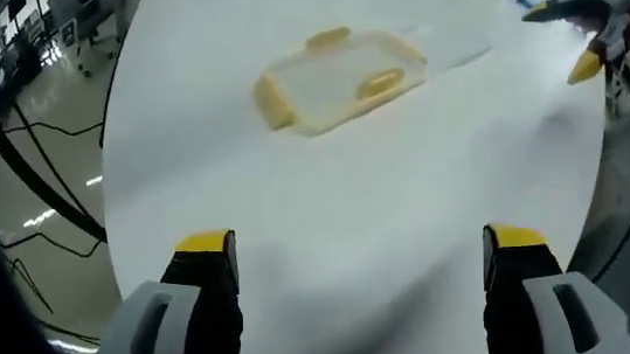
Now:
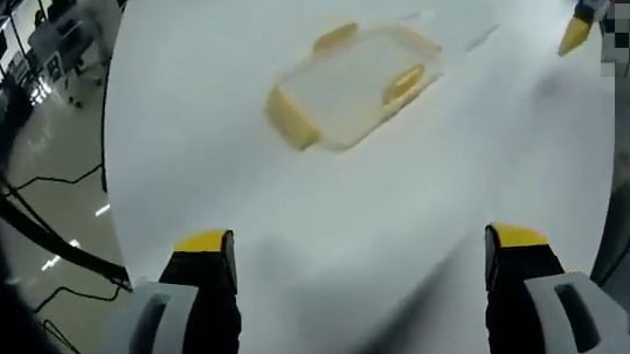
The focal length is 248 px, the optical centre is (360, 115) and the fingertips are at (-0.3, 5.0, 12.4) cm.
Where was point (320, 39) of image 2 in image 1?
[313, 37]
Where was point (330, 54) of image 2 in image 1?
[321, 53]
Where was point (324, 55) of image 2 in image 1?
[315, 53]
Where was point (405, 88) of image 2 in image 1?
[380, 88]
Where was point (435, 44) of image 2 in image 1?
[420, 56]
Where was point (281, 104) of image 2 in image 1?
[267, 90]
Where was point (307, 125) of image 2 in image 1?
[286, 110]
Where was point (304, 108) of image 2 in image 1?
[287, 96]
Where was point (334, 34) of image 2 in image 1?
[327, 35]
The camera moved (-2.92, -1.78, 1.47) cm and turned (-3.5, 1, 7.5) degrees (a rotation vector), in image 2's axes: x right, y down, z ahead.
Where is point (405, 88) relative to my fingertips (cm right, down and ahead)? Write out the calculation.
Match in image 1: (380, 88)
Lens distortion: small
Without the rotation = (380, 88) rotated by (3.5, -1, -7.5) degrees = (371, 71)
Shift in x = 371 - 405 = -34 px
Pixels from centre = 371 - 360 = 11 px
Depth = (focal length * move right - pixels from centre * move ahead) / shift = (248 * (-2.92) - 11 * 1.47) / (-34) = (-724.16 - 16.17) / (-34) = -740.33 / (-34) = 21.8 cm
Right of the camera = (x - centre x) * depth / focal length = (405 - 360) * 21.8 / 248 = 4.0 cm
Down from the camera = (y - centre y) * depth / focal length = (88 - 115) * 21.8 / 248 = -2.4 cm
Offset = (right, down, depth) - fingertips = (4.0, -2.4, 21.8) - (-0.3, 5.0, 12.4) = (4.3, -7.4, 9.4) cm
Would the fingertips close on that exact spot? no
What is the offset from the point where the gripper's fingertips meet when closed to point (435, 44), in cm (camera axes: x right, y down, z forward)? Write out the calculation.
Match in image 1: (420, 56)
Lens distortion: too large to triangulate
Depth by eye ~ 28.2 cm
Right of the camera ~ 9.1 cm
Down from the camera ~ -8.5 cm
Offset = (right, down, depth) - fingertips = (9.1, -8.5, 28.2) - (-0.3, 5.0, 12.4) = (9.4, -13.5, 15.8) cm
Would the fingertips close on that exact spot? no
